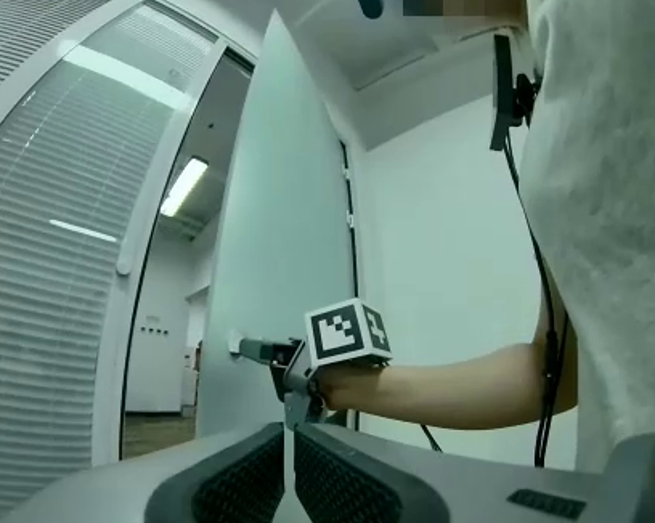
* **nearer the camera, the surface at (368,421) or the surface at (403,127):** the surface at (368,421)
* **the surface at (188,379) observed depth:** 3.2 m
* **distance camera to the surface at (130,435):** 1.7 m
